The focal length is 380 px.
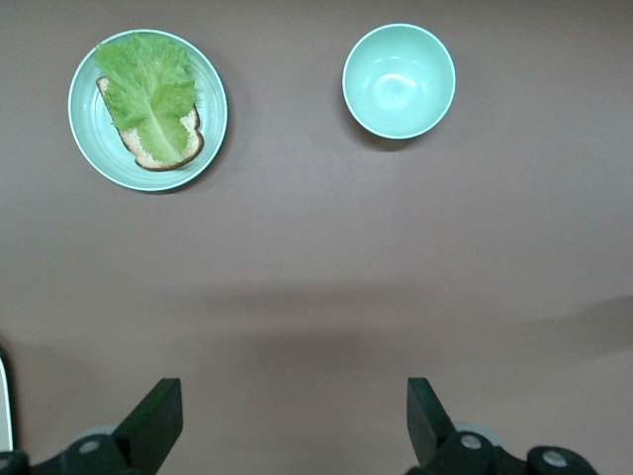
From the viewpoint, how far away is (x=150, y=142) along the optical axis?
1.543ft

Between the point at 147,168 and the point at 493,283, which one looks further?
the point at 493,283

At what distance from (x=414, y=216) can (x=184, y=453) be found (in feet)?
1.547

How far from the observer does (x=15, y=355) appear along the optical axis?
1.744ft

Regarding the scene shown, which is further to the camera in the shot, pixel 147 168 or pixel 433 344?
pixel 433 344

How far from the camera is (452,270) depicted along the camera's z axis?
0.531 metres

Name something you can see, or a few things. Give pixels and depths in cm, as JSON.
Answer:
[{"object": "green bowl", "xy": [398, 78], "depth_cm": 49.6}, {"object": "green plate", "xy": [89, 140], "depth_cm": 49.1}]

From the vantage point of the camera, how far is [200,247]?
0.523 metres

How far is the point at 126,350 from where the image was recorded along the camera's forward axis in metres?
0.534

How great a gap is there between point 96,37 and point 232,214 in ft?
0.953

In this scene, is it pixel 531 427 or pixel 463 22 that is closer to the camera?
pixel 463 22

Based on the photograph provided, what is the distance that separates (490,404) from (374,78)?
0.482 metres

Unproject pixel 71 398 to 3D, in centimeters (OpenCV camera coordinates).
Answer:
(-35.2, 22.2, 53.8)

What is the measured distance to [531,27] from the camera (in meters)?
0.505

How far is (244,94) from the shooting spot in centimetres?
50.7

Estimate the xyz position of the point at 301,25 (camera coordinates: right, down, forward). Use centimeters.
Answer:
(-2.4, -28.5, 50.0)

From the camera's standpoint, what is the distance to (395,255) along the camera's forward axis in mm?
528

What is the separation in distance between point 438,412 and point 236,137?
0.461m
